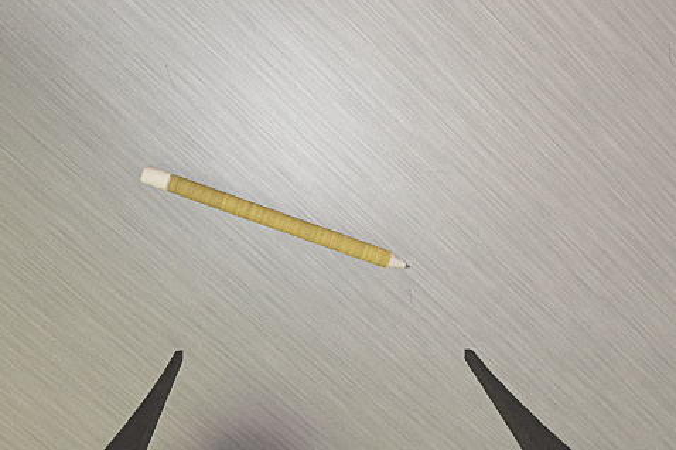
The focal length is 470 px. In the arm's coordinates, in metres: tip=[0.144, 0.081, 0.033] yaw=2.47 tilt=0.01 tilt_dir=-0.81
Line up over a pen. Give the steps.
Pen: pixel (270, 218)
Going straight down, the gripper lands at: (317, 294)
Offset right in the picture ≈ -0.022 m
Offset up in the picture ≈ 0.040 m
Picture right, in the arm's axes = (cos(yaw), sin(yaw)) = (cos(2.47), sin(2.47)) = (-0.783, 0.622)
Picture up, in the arm's axes = (-sin(yaw), cos(yaw)) = (-0.622, -0.783)
Move = offset right × picture right + offset up × picture up = -0.022 × (-0.783, 0.622) + 0.040 × (-0.622, -0.783) = (-0.008, -0.045) m
New position = tip + move = (0.144, 0.081) + (-0.008, -0.045) = (0.136, 0.036) m
Length of the move = √((-0.008)² + (-0.045)²) = 0.046 m
Lined up already (within 0.02 m)? 0.046 ≥ 0.02, so no
